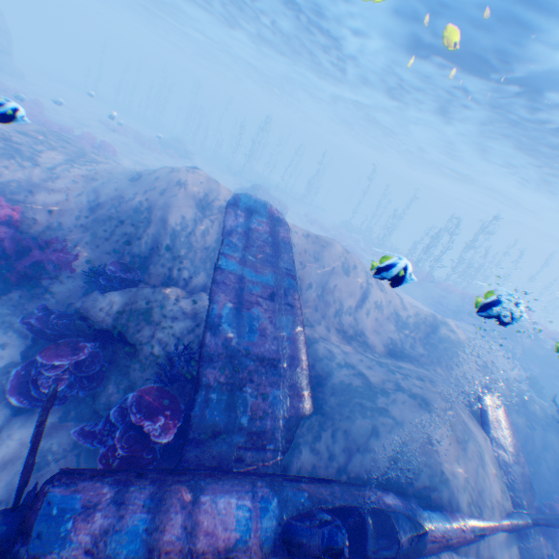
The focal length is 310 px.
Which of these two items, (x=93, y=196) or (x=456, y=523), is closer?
(x=456, y=523)

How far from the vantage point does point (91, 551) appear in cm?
347

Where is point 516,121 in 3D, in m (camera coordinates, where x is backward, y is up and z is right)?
(-18.29, 9.49, 14.23)

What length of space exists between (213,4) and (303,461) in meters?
32.0

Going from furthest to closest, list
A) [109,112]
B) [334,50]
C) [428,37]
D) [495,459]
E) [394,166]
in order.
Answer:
[394,166] → [109,112] → [334,50] → [428,37] → [495,459]

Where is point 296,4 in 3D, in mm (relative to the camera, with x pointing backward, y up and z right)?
(-17626, 15931, 979)

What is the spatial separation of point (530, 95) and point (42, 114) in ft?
97.7

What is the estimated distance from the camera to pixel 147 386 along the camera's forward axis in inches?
221

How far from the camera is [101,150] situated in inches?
791

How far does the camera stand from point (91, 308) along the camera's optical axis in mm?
6512

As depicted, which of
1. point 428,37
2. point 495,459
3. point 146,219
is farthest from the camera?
point 428,37

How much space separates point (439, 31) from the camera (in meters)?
13.5

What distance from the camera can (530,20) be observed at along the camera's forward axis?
10487 millimetres

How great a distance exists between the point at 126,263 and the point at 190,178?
3.58m

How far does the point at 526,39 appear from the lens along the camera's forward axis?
37.6ft

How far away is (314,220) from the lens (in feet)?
106

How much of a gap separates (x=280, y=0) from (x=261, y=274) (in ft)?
64.8

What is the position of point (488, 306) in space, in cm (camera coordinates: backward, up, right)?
(-393, -34, 267)

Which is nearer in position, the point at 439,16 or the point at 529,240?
the point at 439,16

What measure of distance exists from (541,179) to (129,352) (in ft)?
112

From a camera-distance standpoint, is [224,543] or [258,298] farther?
[258,298]

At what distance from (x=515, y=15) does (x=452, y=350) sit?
11.9m

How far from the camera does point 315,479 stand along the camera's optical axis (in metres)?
5.33
